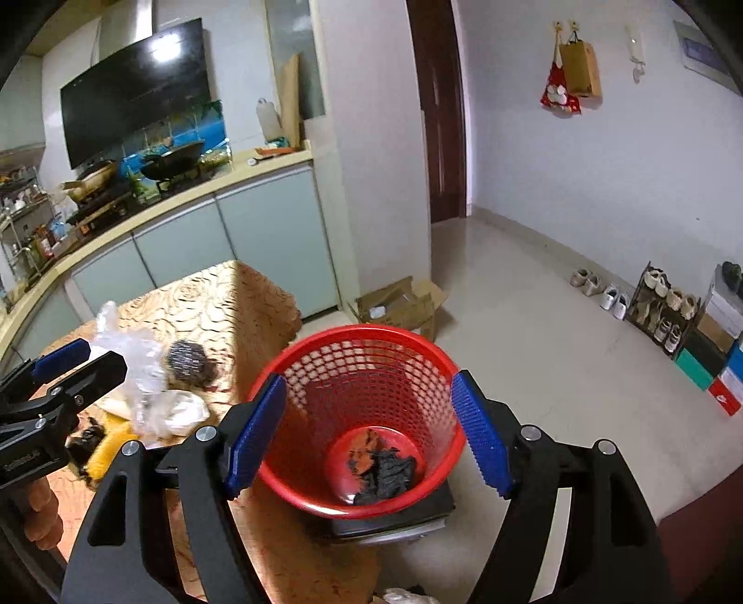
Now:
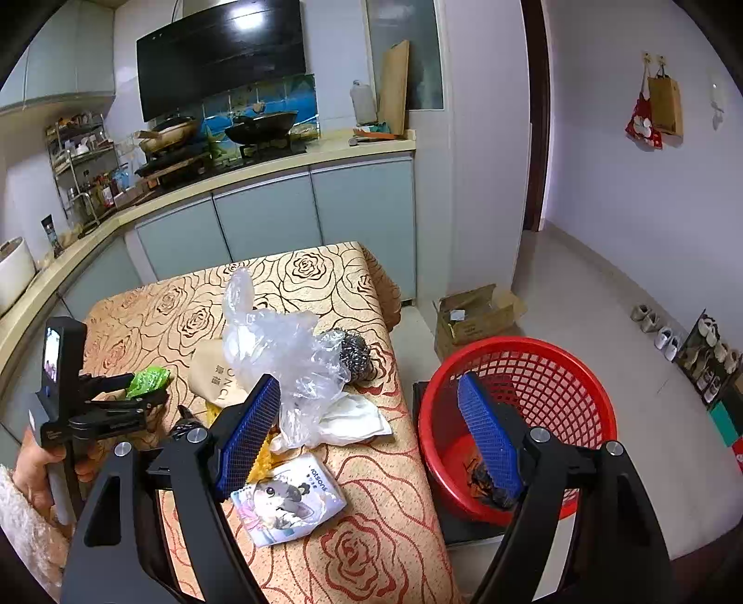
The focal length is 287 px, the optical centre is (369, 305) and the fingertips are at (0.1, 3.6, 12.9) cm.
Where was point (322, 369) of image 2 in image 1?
[147, 371]
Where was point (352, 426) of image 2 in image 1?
[181, 418]
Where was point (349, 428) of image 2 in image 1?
[179, 419]
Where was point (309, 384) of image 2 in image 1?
[142, 384]
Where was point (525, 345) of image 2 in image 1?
[364, 331]
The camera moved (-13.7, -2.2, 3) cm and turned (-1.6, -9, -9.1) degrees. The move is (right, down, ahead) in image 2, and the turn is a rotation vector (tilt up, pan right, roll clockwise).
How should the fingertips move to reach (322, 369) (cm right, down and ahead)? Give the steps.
Same point in image 1: (147, 371)
Lens distortion: too large to triangulate
Estimated depth ≈ 19.3 cm
Right of the camera = (x − centre x) × depth / focal length = (322 − 369) × 19.3 / 287 = -3.2 cm
Down from the camera = (y − centre y) × depth / focal length = (369 − 305) × 19.3 / 287 = 4.3 cm
From the fingertips = (right, down, depth) − fingertips = (-3.2, 4.3, 19.3) − (0.1, 3.6, 12.9) = (-3.3, 0.7, 6.4) cm
If I closed now, would that point be between the fingertips? no
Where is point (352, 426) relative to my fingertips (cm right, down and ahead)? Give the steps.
Same point in image 1: (181, 418)
Lens distortion: too large to triangulate
Estimated depth ≈ 20.2 cm
Right of the camera ≈ -1.2 cm
Down from the camera ≈ 9.1 cm
From the fingertips = (right, down, depth) − fingertips = (-1.2, 9.1, 20.2) − (0.1, 3.6, 12.9) = (-1.3, 5.5, 7.3) cm
If I closed now, would that point be between the fingertips? no
